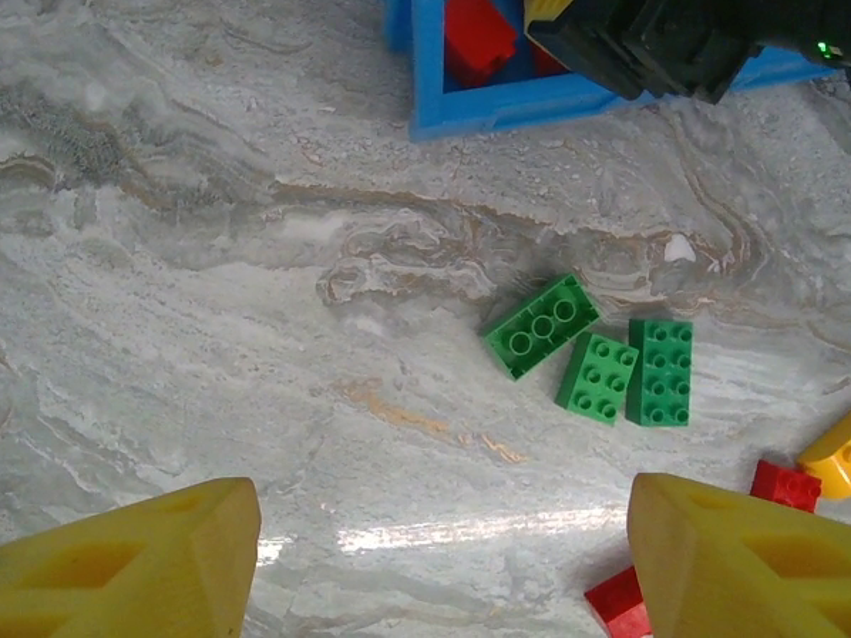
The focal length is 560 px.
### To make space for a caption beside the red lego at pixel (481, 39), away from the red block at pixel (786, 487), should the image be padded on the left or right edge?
left

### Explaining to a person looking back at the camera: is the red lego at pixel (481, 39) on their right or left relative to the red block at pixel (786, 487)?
right

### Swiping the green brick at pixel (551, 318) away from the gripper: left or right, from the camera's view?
right

